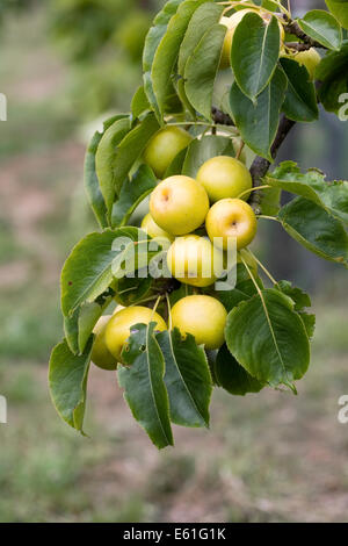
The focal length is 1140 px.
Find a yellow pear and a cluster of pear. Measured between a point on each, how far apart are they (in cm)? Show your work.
Yellow pear: at (179, 205), depth ≈ 83.2 cm
Cluster of pear: at (187, 242), depth ≈ 84.7 cm
Offset across the image ≈ 2.7 cm
Depth offset = 84.7 - 83.2 = 1.5 cm
Straight-line distance = √(offset across the image² + depth offset²) = √(2.7² + 1.5²) = 3.1 cm
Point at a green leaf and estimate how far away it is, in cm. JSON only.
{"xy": [146, 385], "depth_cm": 83.7}
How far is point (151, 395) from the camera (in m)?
0.833
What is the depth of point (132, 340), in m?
0.841
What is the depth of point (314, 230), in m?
0.860
